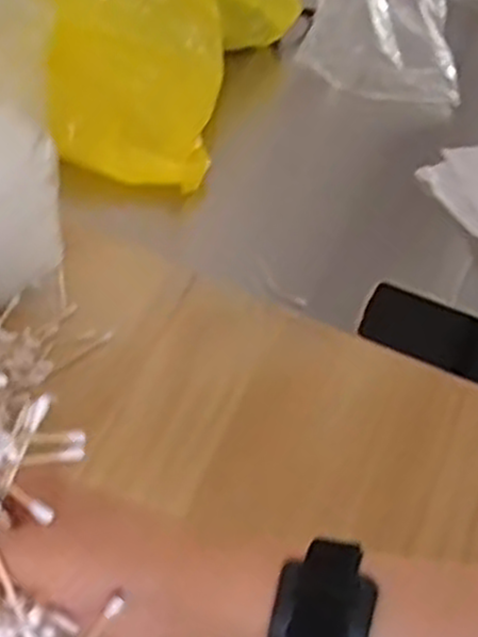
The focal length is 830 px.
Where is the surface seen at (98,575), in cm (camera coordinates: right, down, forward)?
(-5.3, 9.8, 31.0)

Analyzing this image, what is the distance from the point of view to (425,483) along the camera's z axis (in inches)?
21.90

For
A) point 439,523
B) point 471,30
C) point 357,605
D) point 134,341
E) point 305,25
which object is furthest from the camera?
point 471,30

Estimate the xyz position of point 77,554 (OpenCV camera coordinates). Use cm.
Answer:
(-6.1, 8.9, 31.0)

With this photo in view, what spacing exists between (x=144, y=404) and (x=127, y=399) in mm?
12

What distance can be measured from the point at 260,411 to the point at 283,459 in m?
0.037

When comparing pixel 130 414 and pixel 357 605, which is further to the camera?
pixel 130 414

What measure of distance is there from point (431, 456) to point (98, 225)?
1.258 feet

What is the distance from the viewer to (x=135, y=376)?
58.8 centimetres

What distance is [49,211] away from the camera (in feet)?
1.991

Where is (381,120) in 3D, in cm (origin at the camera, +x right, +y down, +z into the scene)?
(16.3, -22.5, 96.2)

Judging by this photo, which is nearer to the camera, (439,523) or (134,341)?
(439,523)

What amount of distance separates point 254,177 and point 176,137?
0.196 meters

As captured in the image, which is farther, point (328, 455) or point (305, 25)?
point (305, 25)

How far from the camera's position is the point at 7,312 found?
1.964ft

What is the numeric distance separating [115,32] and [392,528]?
551mm

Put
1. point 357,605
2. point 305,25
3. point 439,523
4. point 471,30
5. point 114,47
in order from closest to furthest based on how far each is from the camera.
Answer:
point 357,605 < point 439,523 < point 114,47 < point 305,25 < point 471,30

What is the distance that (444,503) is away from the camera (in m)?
0.550

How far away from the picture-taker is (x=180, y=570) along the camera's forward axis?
1.020 feet

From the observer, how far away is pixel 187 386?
586 millimetres

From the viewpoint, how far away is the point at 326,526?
54.6cm

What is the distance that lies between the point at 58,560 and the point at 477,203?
2.127 feet

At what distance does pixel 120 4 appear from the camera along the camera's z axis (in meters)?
0.836
